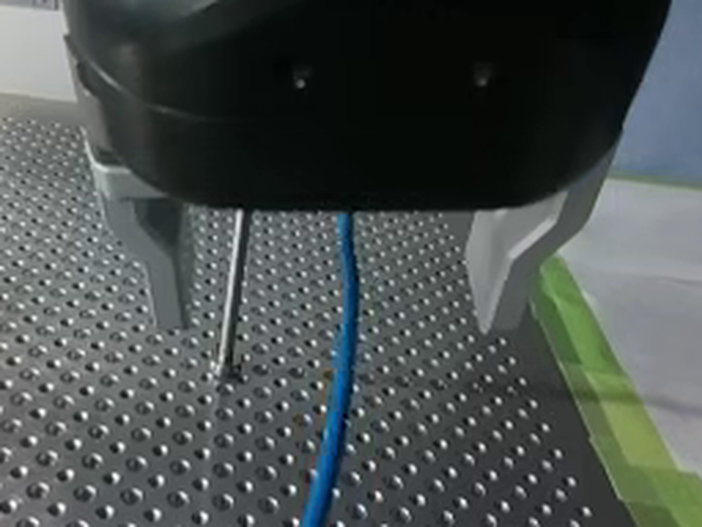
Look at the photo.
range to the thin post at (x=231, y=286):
42 centimetres
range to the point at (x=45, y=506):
34 centimetres
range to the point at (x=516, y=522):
39 centimetres
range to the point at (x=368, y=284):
56 centimetres
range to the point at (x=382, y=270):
58 centimetres
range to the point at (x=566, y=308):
58 centimetres
